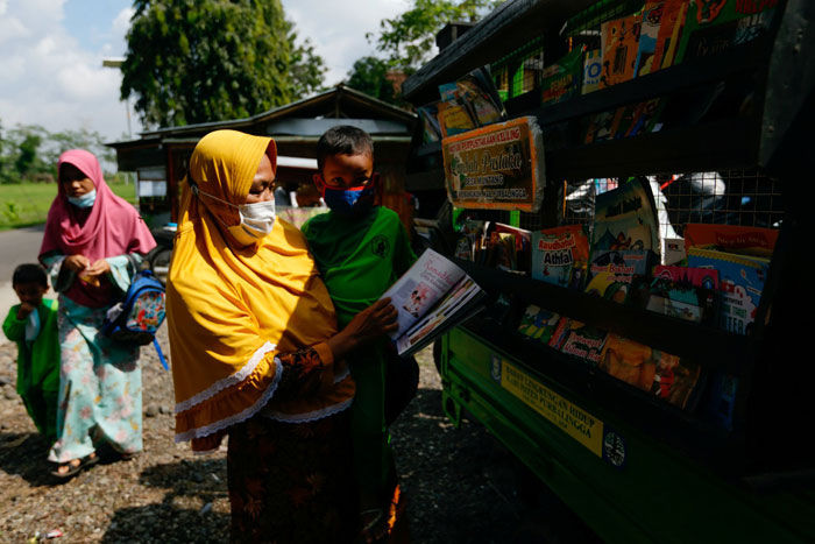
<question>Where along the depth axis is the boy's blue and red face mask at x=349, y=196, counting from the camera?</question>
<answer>The boy's blue and red face mask at x=349, y=196 sits about 1469 mm away.</answer>
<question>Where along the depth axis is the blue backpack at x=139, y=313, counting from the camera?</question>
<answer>The blue backpack at x=139, y=313 sits about 2400 mm away.</answer>
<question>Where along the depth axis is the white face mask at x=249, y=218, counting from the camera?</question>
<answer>The white face mask at x=249, y=218 sits about 1394 mm away.</answer>
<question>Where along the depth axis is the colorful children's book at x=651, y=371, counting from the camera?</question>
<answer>The colorful children's book at x=651, y=371 sits about 1228 mm away.</answer>
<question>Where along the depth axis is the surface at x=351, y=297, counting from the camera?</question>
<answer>The surface at x=351, y=297 sits about 1453 mm away.</answer>
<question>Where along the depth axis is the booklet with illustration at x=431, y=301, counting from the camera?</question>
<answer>The booklet with illustration at x=431, y=301 sits about 1380 mm away.</answer>
